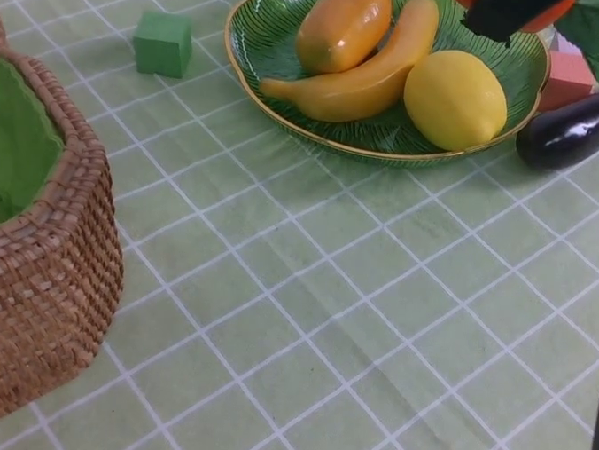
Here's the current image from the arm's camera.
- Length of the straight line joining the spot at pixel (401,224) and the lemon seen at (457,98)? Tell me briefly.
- approx 95 mm
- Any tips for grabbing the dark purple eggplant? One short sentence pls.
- Grip it gently around the middle, since its glossy, rounded surface could slip.
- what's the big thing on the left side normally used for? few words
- Holding or carrying items
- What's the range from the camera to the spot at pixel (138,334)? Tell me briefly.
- 481 mm or so.
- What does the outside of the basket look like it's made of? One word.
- Wicker
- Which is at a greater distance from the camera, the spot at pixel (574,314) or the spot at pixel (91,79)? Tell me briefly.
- The spot at pixel (91,79) is the more distant one.
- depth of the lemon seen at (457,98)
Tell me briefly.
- Around 538 mm.
